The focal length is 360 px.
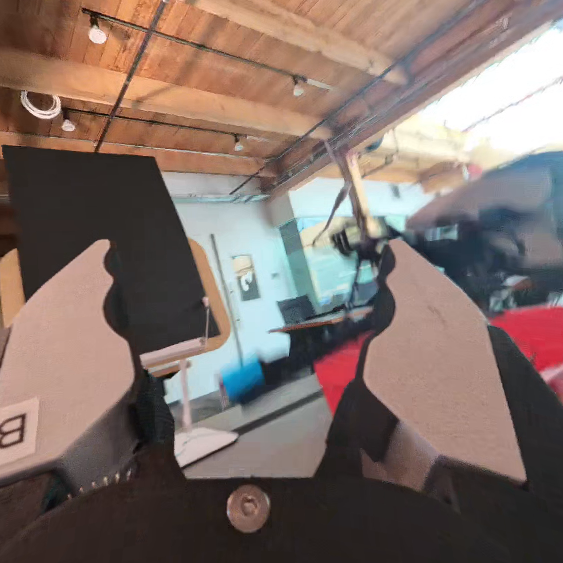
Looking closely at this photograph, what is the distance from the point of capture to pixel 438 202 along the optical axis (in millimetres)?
248

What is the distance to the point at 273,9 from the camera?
2922mm

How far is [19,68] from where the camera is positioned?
8.641 ft

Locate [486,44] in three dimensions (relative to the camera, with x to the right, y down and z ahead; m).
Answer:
(2.099, -2.482, 3.780)

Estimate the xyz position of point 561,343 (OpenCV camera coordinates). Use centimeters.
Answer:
(35.4, 7.6, 49.8)

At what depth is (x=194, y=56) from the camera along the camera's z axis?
330.0cm

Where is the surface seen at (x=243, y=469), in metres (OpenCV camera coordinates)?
(-0.051, 0.230, 0.454)

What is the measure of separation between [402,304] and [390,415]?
34mm

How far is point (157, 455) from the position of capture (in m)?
0.060

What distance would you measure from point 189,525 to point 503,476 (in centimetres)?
4.9

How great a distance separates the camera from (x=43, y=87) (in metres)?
2.729

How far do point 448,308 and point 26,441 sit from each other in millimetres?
94

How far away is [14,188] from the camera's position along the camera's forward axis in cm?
56.2

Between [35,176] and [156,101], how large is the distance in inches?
131.86

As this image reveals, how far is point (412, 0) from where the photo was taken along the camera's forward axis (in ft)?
11.171

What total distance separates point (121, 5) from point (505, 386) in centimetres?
354.3

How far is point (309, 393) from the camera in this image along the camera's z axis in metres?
0.771
